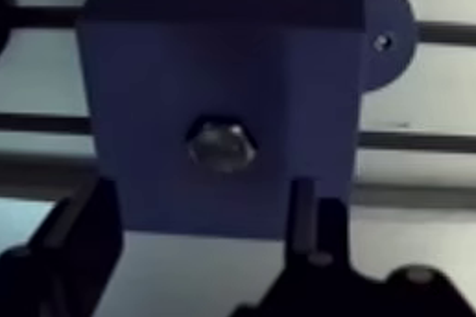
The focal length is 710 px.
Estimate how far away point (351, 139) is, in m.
0.19
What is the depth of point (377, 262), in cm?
31.0
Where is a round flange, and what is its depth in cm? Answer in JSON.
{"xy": [390, 11], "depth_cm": 23.6}
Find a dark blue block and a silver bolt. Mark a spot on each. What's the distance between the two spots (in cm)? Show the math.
Dark blue block: pixel (222, 26), depth ~ 17.3 cm
Silver bolt: pixel (222, 148), depth ~ 19.2 cm
Offset in the image plane ~ 3.1 cm
Depth offset = 19.2 - 17.3 = 1.9 cm
Distance = sqrt(offset in the image plane**2 + depth offset**2) = sqrt(3.1**2 + 1.9**2) = 3.6 cm
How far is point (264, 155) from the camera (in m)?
0.20
